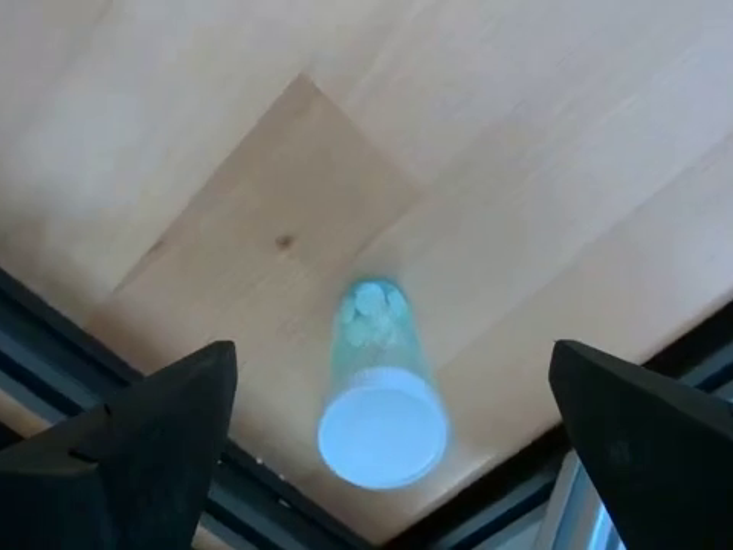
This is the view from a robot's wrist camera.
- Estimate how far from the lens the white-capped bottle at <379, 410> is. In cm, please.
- That's 9.6 centimeters.
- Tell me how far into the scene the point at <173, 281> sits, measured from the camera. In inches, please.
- Somewhere near 6.0 inches.
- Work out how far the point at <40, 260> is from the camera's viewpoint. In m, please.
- Close to 0.149 meters.
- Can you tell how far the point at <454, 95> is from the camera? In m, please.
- Somewhere near 0.134 meters.
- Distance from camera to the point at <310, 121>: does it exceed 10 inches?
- No.
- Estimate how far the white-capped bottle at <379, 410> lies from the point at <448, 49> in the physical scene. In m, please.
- Looks like 0.093 meters.
